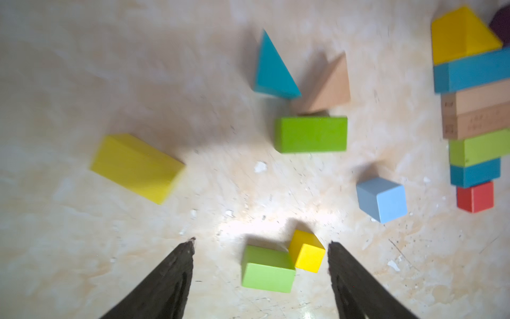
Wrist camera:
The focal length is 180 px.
Which way, and how far, should the hand shift sideways to be centered on the yellow cube seen at (307, 251), in millimeters? Tell me briefly.
Answer: Estimate: 49 millimeters right.
What is the fingertip distance to the larger yellow block seen at (128, 162), in millimeters? Answer in a sentence.
Answer: It's 117 millimeters.
Is the green bar seen at (305, 134) leftwards compared to the claw? Return a boolean.
Answer: false
vertical gripper-frame offset to the green bar seen at (305, 134), in millimeters? Tell me briefly.
Answer: 32 millimeters up in the tool frame.
